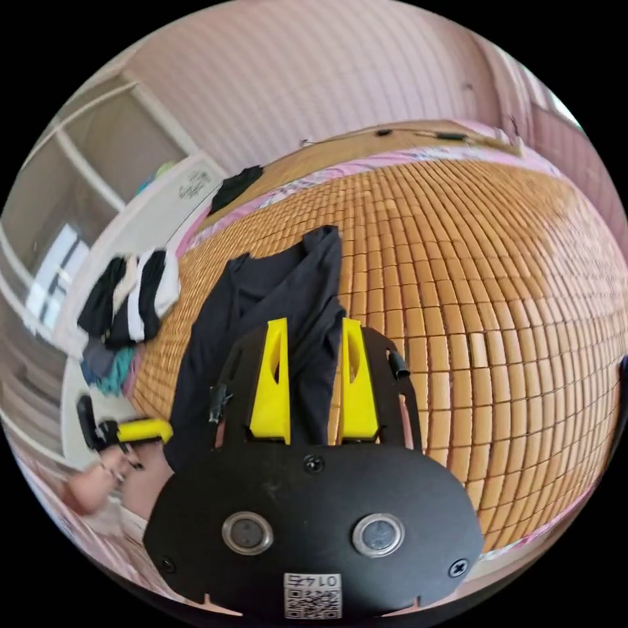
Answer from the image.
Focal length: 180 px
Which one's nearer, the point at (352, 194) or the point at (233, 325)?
the point at (233, 325)
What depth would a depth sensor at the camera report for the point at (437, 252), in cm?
24.5 cm
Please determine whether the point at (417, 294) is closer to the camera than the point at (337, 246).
yes
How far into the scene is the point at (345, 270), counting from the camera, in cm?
31.1 cm
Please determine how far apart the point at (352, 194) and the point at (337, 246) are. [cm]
23.6 cm
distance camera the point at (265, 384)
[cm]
7.4 cm
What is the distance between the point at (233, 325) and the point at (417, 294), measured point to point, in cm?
33.4 cm
